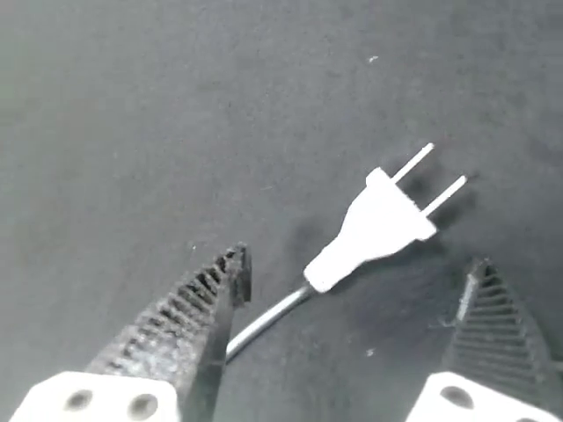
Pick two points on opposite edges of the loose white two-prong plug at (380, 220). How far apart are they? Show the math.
Physical span ≈ 2.1 cm
Endpoints: (364, 188), (397, 251)
Span in pixels = √((397 - 364)² + (251 - 188)²) = 71 px
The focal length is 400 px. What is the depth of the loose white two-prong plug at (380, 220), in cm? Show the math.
Distance = focal length · physical span / span in pixels = 400 · 2.1 / 71 = 11.8 cm
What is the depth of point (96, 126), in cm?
17.2
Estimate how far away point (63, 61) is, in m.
0.181
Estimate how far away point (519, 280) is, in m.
0.112
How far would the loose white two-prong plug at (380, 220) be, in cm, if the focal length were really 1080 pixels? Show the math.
Distance = focal length · physical span / span in pixels = 1080 · 2.1 / 71 = 31.9 cm
